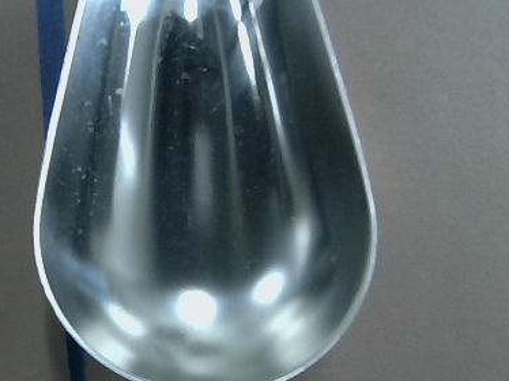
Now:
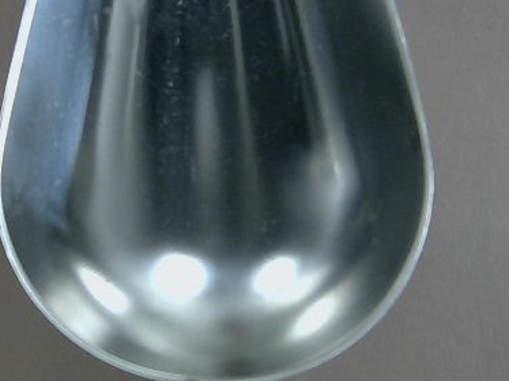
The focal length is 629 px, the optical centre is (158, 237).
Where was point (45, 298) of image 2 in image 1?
moved
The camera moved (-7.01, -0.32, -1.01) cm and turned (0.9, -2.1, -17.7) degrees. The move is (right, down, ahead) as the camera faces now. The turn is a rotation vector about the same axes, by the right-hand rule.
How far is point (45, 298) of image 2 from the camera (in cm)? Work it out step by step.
Match in image 1: it moved, so can't triangulate
Depth by eye ~ 13.3 cm
